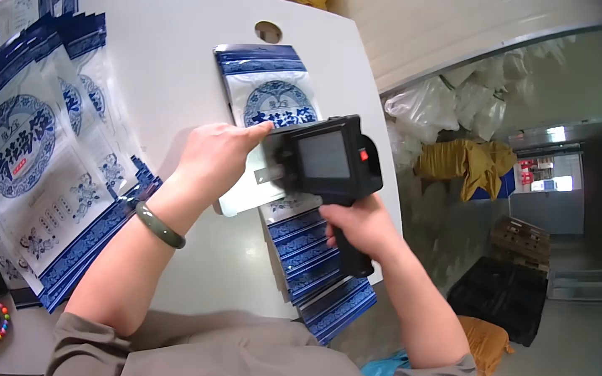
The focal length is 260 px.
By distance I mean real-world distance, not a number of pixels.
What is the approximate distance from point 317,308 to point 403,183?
1.362m

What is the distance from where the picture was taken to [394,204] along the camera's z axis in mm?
525

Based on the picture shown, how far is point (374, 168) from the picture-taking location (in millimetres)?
293

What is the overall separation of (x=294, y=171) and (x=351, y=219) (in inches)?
4.51

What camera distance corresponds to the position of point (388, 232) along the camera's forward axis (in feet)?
0.946

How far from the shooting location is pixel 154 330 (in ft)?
0.874

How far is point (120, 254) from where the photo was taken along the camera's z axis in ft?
0.656

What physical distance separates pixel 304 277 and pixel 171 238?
0.678 feet

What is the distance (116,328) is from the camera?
7.17 inches

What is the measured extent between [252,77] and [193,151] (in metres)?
0.160

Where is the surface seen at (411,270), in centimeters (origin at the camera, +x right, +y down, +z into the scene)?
(13.3, 9.4, 27.3)

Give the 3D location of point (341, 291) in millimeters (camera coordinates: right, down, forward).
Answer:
(74, 181, 427)

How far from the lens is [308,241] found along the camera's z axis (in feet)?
1.261

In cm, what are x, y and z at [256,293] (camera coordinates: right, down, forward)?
(-6.9, 16.7, 37.9)

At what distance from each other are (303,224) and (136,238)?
0.793 ft

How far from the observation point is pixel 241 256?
0.392 meters

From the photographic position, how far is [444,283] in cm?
187.6

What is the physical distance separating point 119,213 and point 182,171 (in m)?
0.090
